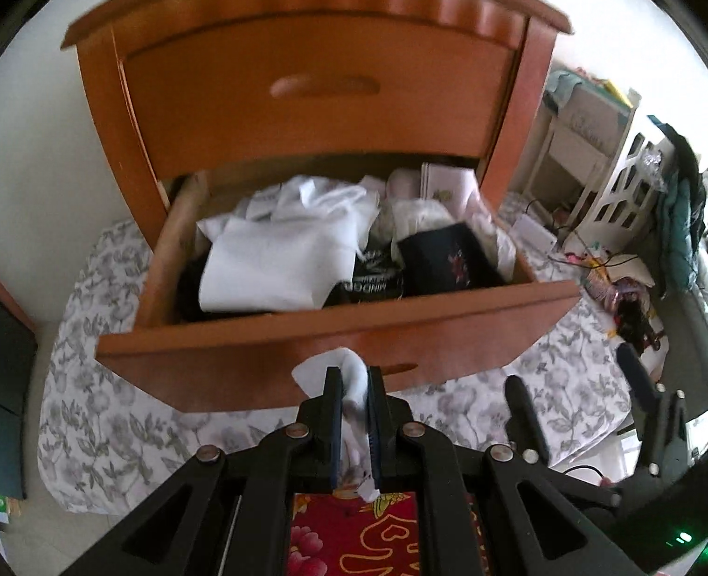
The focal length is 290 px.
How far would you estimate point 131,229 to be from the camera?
58.5 cm

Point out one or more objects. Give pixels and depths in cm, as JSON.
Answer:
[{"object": "white sock", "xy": [355, 401], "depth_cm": 10.6}, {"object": "red patterned cloth", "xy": [355, 540], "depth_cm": 15.1}]

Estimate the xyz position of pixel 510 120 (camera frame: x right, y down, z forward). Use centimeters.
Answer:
(17.8, -19.2, 24.8)

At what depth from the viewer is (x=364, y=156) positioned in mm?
388

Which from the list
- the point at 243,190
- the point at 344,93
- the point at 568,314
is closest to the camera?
the point at 344,93

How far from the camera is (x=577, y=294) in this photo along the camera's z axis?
18.6 centimetres

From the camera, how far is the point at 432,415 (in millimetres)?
377

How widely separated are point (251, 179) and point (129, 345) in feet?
1.012

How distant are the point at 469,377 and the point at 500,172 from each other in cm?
30.9

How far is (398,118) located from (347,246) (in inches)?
5.74

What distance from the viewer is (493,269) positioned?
0.867ft

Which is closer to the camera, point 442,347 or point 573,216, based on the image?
point 442,347

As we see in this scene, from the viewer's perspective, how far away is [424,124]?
0.848ft

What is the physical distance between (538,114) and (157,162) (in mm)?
888

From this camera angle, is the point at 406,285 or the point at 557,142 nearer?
the point at 406,285

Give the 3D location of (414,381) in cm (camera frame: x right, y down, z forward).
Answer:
(5.8, 8.9, 26.1)

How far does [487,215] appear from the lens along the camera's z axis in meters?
0.288

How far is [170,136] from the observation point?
0.210m
